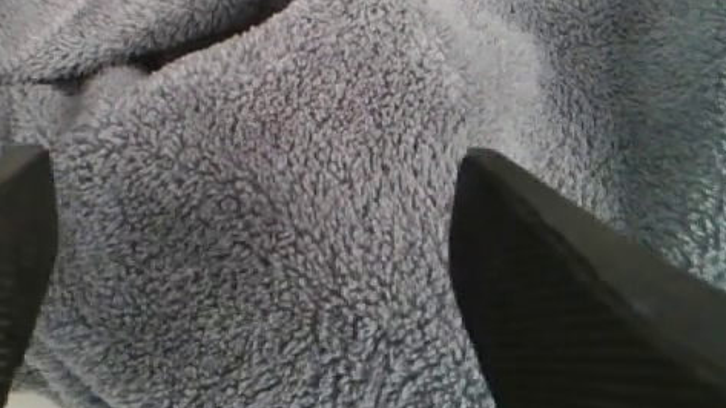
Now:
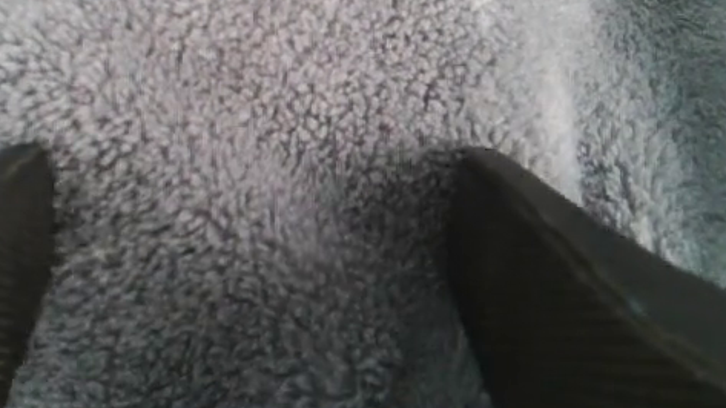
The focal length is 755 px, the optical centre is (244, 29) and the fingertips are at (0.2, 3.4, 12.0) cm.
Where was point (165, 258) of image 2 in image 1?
[228, 274]
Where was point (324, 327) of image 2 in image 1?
[350, 331]
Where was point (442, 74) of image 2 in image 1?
[426, 127]
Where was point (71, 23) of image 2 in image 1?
[157, 110]
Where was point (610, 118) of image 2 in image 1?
[557, 171]
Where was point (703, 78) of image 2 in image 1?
[630, 134]
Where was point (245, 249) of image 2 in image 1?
[280, 274]
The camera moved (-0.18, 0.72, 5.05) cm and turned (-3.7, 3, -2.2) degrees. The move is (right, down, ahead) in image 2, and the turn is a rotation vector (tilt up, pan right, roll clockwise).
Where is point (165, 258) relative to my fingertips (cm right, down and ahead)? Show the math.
Same point in image 1: (228, 274)
Lens distortion: small
Without the rotation = (228, 274) rotated by (3.7, -3, 2.2) degrees = (181, 220)
Shift in y = 220 - 258 = -38 px
Pixels from centre = 220 - 29 = 191 px
Depth = (focal length × move down - pixels from centre × move ahead) / shift = (755 × 0.72 - 191 × 5.05) / (-38) = (543.6 - 964.55) / (-38) = -420.95 / (-38) = 11.1 cm
Right of the camera = (x - centre x) × depth / focal length = (165 - 244) × 11.1 / 755 = -1.2 cm
Down from the camera = (y - centre y) × depth / focal length = (258 - 29) × 11.1 / 755 = 3.4 cm
Offset = (right, down, depth) - fingertips = (-1.2, 3.4, 11.1) - (0.2, 3.4, 12.0) = (-1.4, 0.0, -0.9) cm
Between the fingers? yes
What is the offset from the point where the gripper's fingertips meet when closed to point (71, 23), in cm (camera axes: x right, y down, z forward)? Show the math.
Same point in image 1: (157, 110)
Lens distortion: small
Without the rotation = (157, 110) rotated by (3.7, -3, 2.2) degrees = (115, 57)
Shift in x = 115 - 71 = 44 px
Pixels from centre = 115 - 244 = -129 px
Depth = (focal length × move right - pixels from centre × move ahead) / shift = (755 × (-0.18) - (-129) × 5.05) / 44 = (-135.9 - (-651.45)) / 44 = 515.55 / 44 = 11.7 cm
Right of the camera = (x - centre x) × depth / focal length = (71 - 244) × 11.7 / 755 = -2.7 cm
Down from the camera = (y - centre y) × depth / focal length = (23 - 29) × 11.7 / 755 = -0.1 cm
Offset = (right, down, depth) - fingertips = (-2.7, -0.1, 11.7) - (0.2, 3.4, 12.0) = (-2.9, -3.5, -0.3) cm
Between the fingers? no
